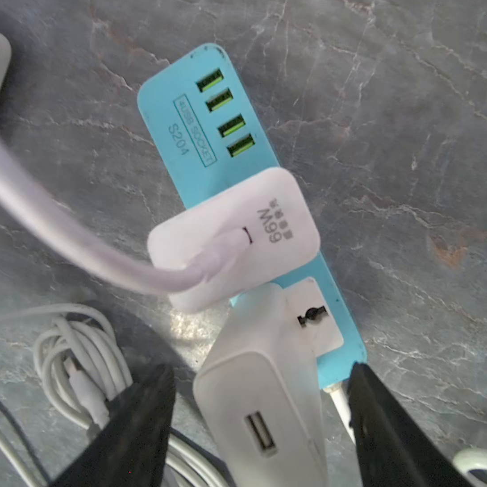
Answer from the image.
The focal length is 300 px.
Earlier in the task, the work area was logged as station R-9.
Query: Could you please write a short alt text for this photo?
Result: Two white chargers sit on a turquoise power strip on a grey marbled surface, with white cables nearby.
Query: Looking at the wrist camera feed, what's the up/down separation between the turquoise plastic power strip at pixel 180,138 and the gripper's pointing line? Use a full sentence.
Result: Seen from the wrist camera, the turquoise plastic power strip at pixel 180,138 sits off the gripper axis vertically, at 2.1 inches up.
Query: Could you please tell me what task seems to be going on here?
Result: Plugging in or unplugging a charger
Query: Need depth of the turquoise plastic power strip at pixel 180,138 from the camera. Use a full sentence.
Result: From the lens, the turquoise plastic power strip at pixel 180,138 is about 5.5 inches away.
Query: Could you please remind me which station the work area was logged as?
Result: Station R-9
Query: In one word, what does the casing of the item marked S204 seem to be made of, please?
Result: Plastic
